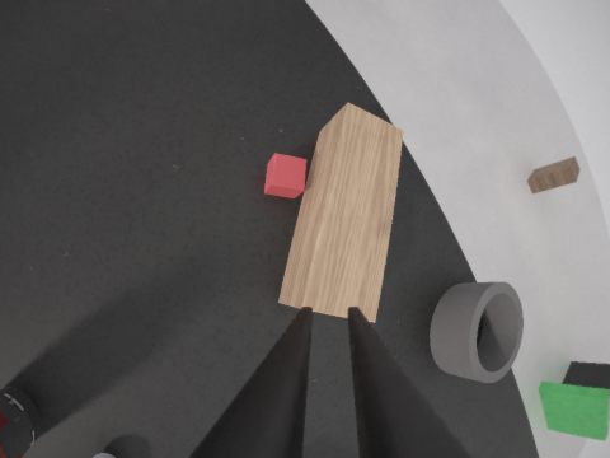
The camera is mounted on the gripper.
I'd like the distance from the camera to the block at 345,216. (in m)
0.177 m

Give me the range from the camera to the surface at 322,437. (in m)
0.199 m

Which one's nearer, the surface at 555,363 or the surface at 309,448?
the surface at 309,448

